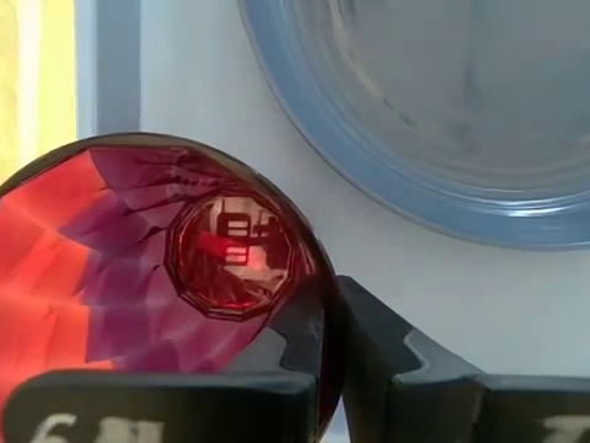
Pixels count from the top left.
Question: Which is nearer in depth, the spot at pixel (132, 60) or the spot at pixel (63, 235)?
Answer: the spot at pixel (63, 235)

Question: I'm wondering how far the spot at pixel (63, 235) is from the spot at pixel (403, 227). (in cm)
Answer: 15.2 centimeters

Question: How far from the camera would you say the spot at pixel (403, 227) is? (in cm)
Answer: 20.1 centimeters

Question: What's the range from the camera to the spot at pixel (5, 175)? (in cm)
Answer: 19.9 centimeters

Question: What is the true 3D distance from the spot at pixel (5, 175) to the spot at pixel (320, 112)? (in cm)
Answer: 16.2 centimeters

